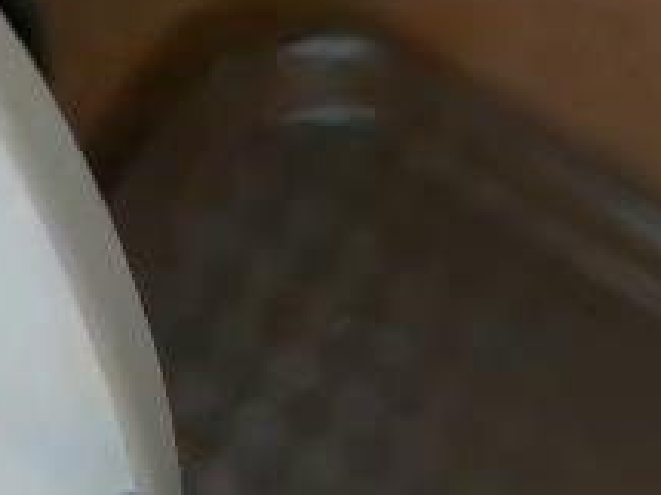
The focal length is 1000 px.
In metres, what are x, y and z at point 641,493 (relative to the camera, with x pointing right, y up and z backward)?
(0.080, -0.064, -0.284)

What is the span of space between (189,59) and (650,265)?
0.139 m

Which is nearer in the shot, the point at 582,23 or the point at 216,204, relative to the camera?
the point at 216,204

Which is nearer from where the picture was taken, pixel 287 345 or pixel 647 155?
pixel 287 345

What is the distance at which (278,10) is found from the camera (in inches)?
10.91

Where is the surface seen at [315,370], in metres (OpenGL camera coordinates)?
(-0.005, -0.032, -0.266)

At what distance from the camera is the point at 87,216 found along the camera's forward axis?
0.103m

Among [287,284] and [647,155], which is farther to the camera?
[647,155]

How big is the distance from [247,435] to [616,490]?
0.327 ft

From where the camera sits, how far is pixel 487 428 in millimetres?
276

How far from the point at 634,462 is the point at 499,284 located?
0.192 feet

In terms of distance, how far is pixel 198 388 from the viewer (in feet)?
0.846

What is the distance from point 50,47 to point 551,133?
141mm

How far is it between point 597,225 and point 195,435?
0.125m

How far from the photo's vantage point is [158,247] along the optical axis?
26.0cm

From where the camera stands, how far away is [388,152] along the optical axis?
0.279 meters

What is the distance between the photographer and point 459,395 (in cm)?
27.5

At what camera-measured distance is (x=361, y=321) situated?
271mm

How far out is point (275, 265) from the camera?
0.267 metres

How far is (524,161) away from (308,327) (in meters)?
0.077

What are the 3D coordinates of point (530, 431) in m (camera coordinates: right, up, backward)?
(0.051, -0.048, -0.279)
